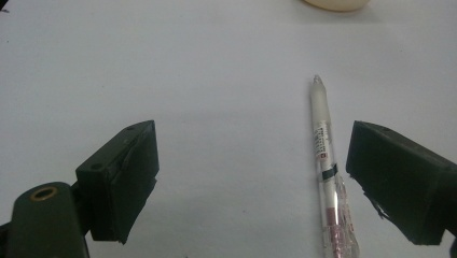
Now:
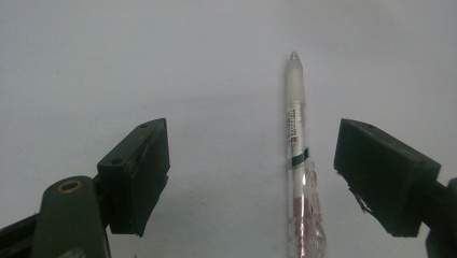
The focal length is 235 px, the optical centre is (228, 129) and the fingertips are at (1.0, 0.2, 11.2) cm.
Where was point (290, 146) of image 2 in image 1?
[319, 161]
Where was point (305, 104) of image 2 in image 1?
[330, 123]
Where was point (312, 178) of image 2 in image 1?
[341, 191]
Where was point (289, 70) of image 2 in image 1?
[313, 92]
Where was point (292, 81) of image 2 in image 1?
[318, 102]
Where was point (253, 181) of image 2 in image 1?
[287, 192]
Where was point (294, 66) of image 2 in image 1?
[318, 88]
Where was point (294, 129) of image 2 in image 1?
[323, 146]
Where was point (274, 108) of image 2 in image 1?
[300, 125]
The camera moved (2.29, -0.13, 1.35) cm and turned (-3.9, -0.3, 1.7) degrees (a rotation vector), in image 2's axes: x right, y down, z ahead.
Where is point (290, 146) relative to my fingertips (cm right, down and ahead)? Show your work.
Same point in image 1: (319, 161)
Lens distortion: small
Corrected for the turn = (319, 161) rotated by (3.9, 0.3, -1.7) degrees = (320, 142)
Shift in x = 320 − 290 = 30 px
Pixels from centre = 320 − 228 = 92 px
Depth = (focal length × move right − pixels from centre × move ahead) ÷ shift = (235 × 2.29 − 92 × 1.35) ÷ 30 = (538.15 − 124.2) ÷ 30 = 413.95 ÷ 30 = 13.8 cm
Right of the camera = (x − centre x) × depth ÷ focal length = (290 − 228) × 13.8 ÷ 235 = 3.6 cm
Down from the camera = (y − centre y) × depth ÷ focal length = (146 − 129) × 13.8 ÷ 235 = 1.0 cm
Offset = (right, down, depth) − fingertips = (3.6, 1.0, 13.8) − (1.0, 0.2, 11.2) = (2.6, 0.8, 2.6) cm
Would closing now pinch that exact spot? no
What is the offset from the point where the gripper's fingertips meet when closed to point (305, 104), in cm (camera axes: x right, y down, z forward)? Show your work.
Same point in image 1: (330, 123)
Lens distortion: small
Corrected for the turn = (330, 123) rotated by (3.9, 0.3, -1.7) degrees = (331, 104)
Shift in x = 331 − 305 = 26 px
Pixels from centre = 331 − 228 = 103 px
Depth = (focal length × move right − pixels from centre × move ahead) ÷ shift = (235 × 2.29 − 103 × 1.35) ÷ 26 = (538.15 − 139.05) ÷ 26 = 399.1 ÷ 26 = 15.4 cm
Right of the camera = (x − centre x) × depth ÷ focal length = (305 − 228) × 15.4 ÷ 235 = 5.0 cm
Down from the camera = (y − centre y) × depth ÷ focal length = (104 − 129) × 15.4 ÷ 235 = -1.6 cm
Offset = (right, down, depth) − fingertips = (5.0, -1.6, 15.4) − (1.0, 0.2, 11.2) = (4.0, -1.8, 4.2) cm
Would closing now pinch that exact spot? no
